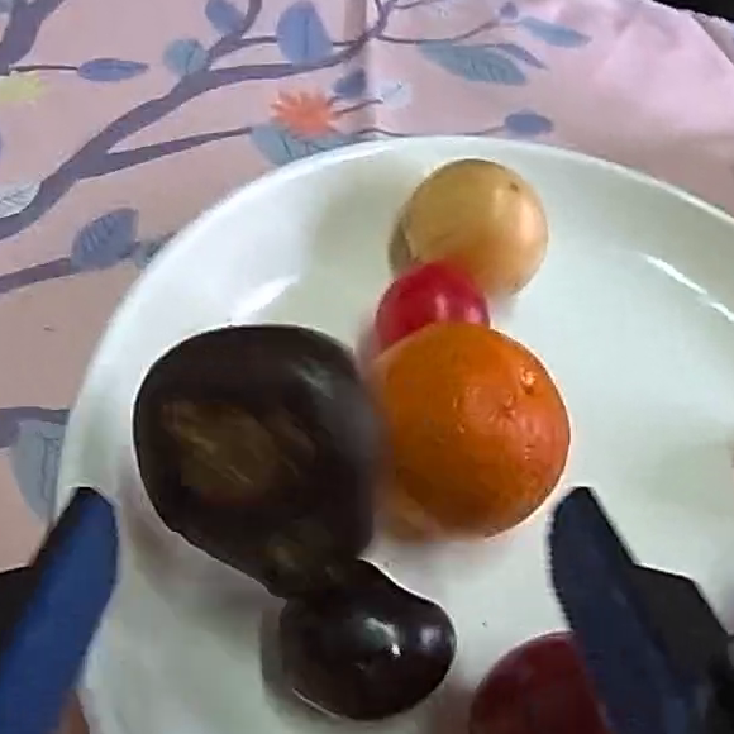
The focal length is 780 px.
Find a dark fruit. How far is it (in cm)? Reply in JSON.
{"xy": [255, 424], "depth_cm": 11.8}
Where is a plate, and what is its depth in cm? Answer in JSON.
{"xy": [670, 322], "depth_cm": 23.6}
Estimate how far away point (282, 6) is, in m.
0.336
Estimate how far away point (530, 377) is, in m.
0.154
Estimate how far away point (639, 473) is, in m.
0.196
